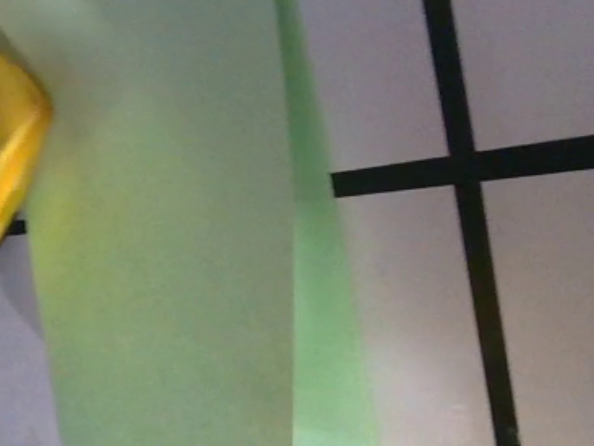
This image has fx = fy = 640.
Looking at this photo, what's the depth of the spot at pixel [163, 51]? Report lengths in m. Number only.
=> 0.118
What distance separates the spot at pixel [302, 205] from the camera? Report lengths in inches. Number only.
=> 4.2
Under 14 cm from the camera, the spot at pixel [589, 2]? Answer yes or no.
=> yes
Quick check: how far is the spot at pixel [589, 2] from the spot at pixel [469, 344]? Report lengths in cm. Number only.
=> 4.7
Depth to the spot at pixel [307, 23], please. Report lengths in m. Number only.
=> 0.098
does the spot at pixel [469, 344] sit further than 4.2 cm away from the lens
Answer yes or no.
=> yes
